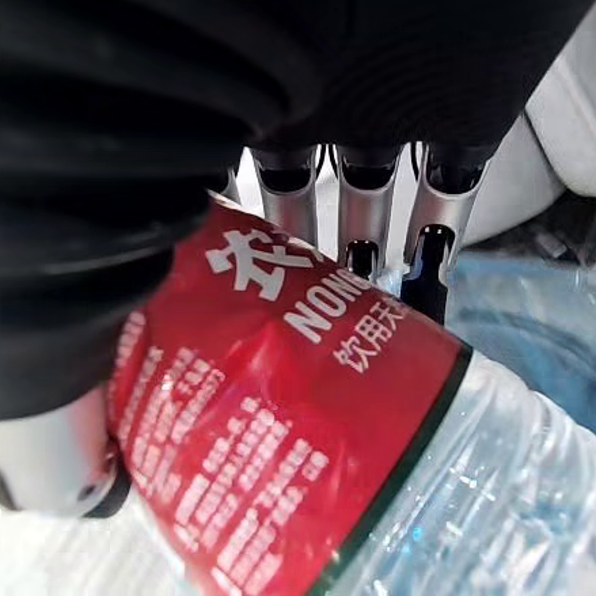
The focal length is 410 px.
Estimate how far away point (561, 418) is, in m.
0.09
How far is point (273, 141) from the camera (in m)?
0.08
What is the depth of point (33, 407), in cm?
6.4
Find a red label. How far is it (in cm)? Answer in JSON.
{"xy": [277, 382], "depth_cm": 8.1}
